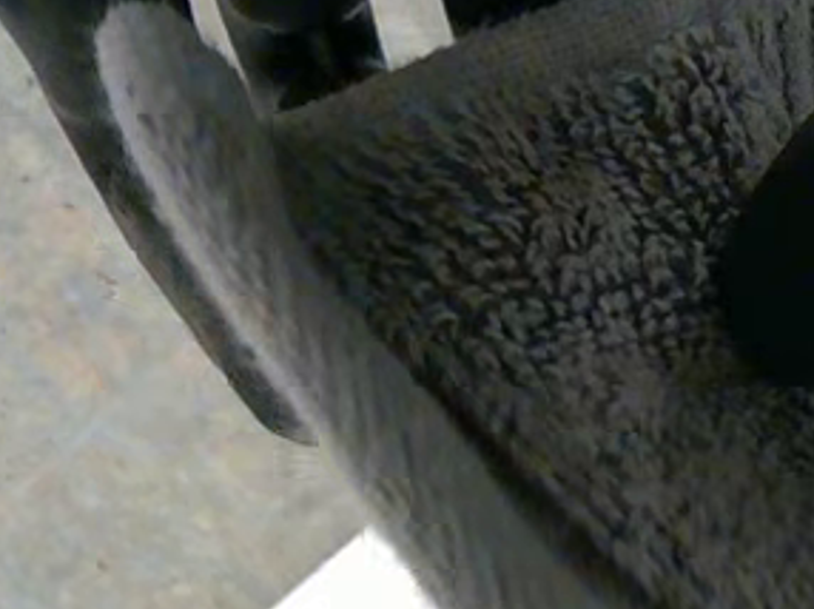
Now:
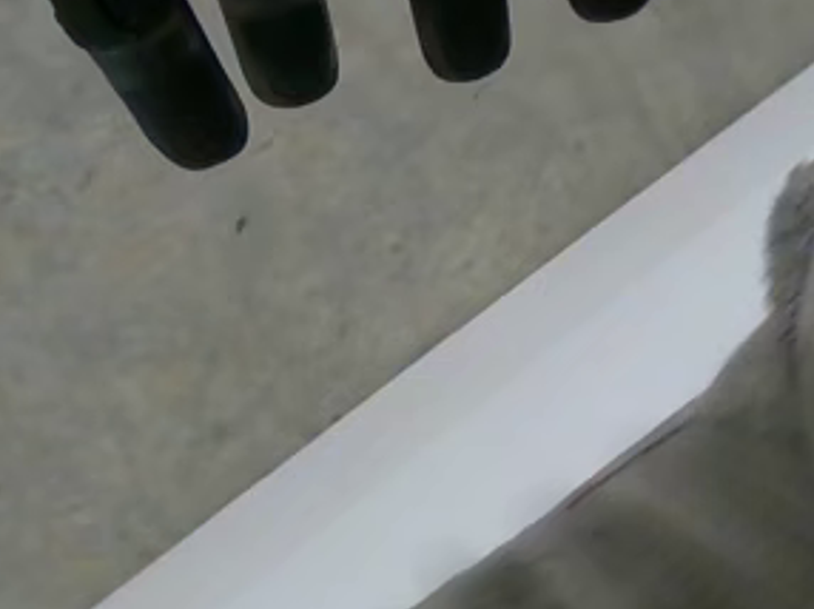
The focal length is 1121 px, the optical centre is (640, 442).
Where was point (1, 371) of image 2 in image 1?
[105, 457]
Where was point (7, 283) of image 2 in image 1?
[109, 375]
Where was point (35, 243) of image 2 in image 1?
[134, 336]
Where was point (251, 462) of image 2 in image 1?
[335, 530]
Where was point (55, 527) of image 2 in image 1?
[158, 599]
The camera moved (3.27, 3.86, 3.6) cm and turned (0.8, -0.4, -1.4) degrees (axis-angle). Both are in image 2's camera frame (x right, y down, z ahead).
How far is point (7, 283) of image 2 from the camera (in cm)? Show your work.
Same point in image 1: (109, 375)
Lens distortion: small
Corrected for the turn = (109, 375) rotated by (-0.8, 0.4, 1.4) degrees = (121, 378)
Shift in x = 121 - 7 = 114 px
Pixels from centre = 121 - 640 = -519 px
Depth = (focal length * move right - pixels from centre * move ahead) / shift = (1121 * 3.27 - (-519) * 3.6) / 114 = (3665.67 - (-1868.4)) / 114 = 5534.07 / 114 = 48.5 cm
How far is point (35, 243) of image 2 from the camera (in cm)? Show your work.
Same point in image 1: (134, 336)
Lens distortion: small
Corrected for the turn = (134, 336) rotated by (-0.8, 0.4, 1.4) degrees = (147, 340)
Shift in x = 147 - 35 = 112 px
Pixels from centre = 147 - 640 = -493 px
Depth = (focal length * move right - pixels from centre * move ahead) / shift = (1121 * 3.27 - (-493) * 3.6) / 112 = (3665.67 - (-1774.8)) / 112 = 5440.47 / 112 = 48.6 cm
